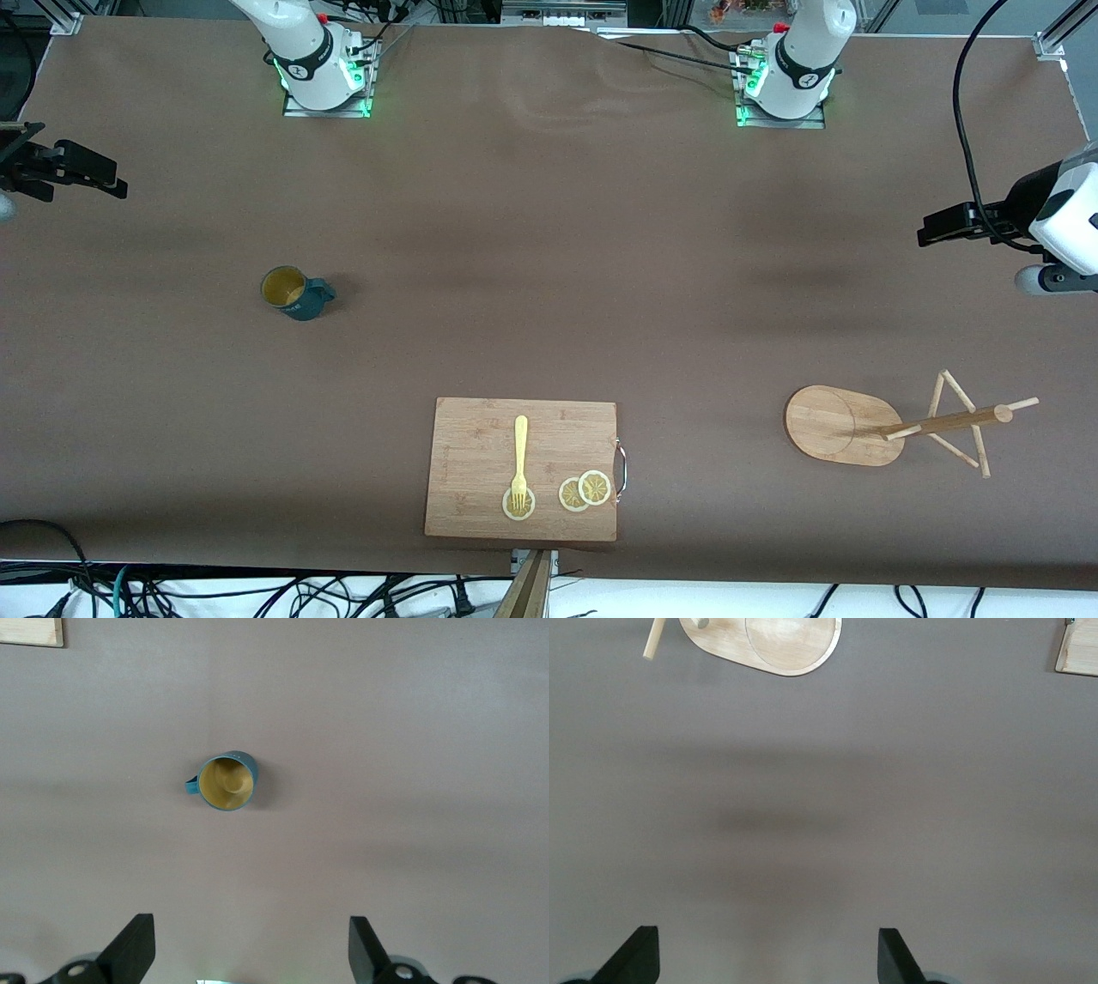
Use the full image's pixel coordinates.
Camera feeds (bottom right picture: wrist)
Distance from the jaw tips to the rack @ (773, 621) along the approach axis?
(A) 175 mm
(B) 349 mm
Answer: B
